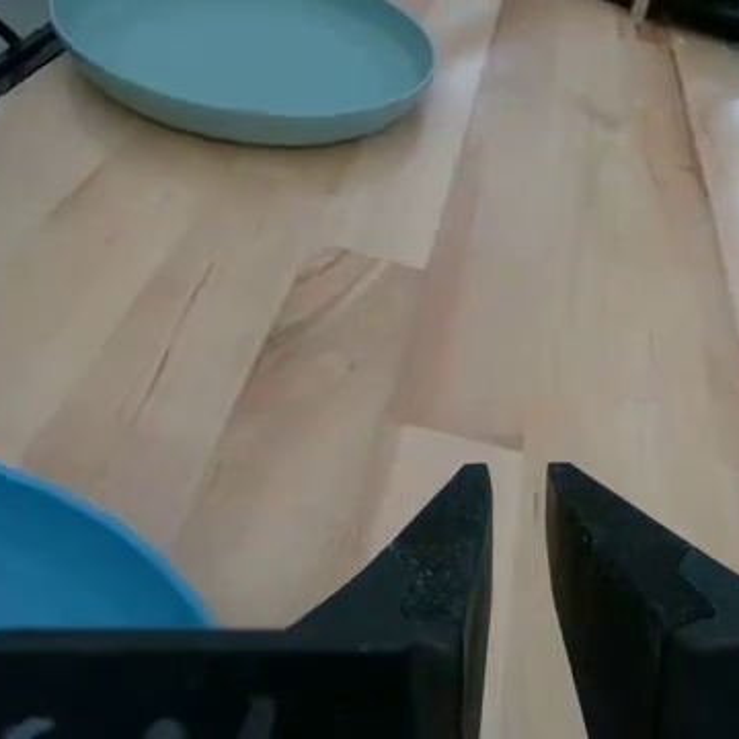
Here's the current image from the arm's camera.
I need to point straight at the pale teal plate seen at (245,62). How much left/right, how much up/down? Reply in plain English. 12.4 centimetres to the left and 8.6 centimetres up should do it.
